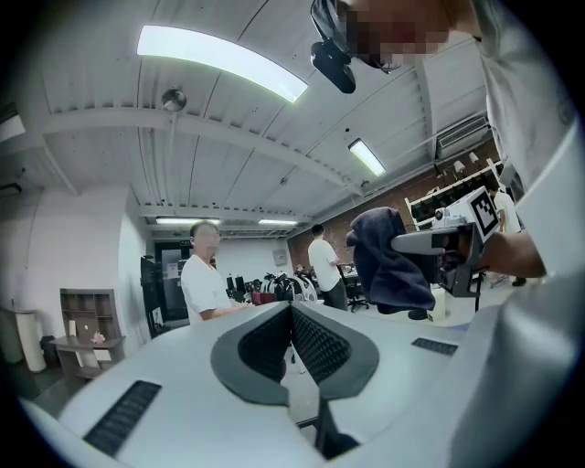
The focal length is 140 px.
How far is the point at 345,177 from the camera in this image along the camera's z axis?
2.819 metres

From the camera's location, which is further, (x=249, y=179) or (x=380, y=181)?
(x=380, y=181)

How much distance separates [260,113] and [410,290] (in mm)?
1957

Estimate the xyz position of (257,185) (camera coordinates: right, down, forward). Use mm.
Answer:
(-664, -993, 2676)

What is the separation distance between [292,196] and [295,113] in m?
2.025

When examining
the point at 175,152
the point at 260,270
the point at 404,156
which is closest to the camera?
the point at 175,152

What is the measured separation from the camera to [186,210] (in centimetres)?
244.9

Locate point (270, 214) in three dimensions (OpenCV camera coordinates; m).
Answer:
(-0.578, -0.568, 3.950)

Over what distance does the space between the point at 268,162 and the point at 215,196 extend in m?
1.459

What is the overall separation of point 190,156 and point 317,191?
2731 mm

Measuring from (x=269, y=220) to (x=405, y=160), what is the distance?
12.376 ft

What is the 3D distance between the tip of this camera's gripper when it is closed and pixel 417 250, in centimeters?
16.0

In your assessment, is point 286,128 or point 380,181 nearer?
point 286,128

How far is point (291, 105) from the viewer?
1259 mm

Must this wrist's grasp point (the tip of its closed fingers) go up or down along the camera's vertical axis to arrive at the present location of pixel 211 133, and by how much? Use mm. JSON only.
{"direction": "up", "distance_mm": 1181}

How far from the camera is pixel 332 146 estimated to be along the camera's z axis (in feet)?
6.486

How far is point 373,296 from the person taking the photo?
0.180m

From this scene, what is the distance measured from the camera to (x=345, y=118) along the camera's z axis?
1470 millimetres

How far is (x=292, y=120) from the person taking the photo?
1.458 m

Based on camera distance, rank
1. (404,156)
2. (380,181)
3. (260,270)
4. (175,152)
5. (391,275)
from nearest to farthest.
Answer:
1. (391,275)
2. (175,152)
3. (404,156)
4. (380,181)
5. (260,270)

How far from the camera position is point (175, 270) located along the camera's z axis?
11.235 ft

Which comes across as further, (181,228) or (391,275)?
(181,228)

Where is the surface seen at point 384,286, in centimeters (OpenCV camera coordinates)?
(13.9, 7.8, 17.3)

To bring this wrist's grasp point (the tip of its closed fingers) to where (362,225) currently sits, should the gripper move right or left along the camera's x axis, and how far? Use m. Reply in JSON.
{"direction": "right", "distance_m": 0.098}

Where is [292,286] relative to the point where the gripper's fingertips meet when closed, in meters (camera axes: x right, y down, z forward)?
(0.026, 0.556, 1.422)

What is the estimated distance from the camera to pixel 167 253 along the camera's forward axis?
3423 mm

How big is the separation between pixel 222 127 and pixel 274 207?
266.1 centimetres
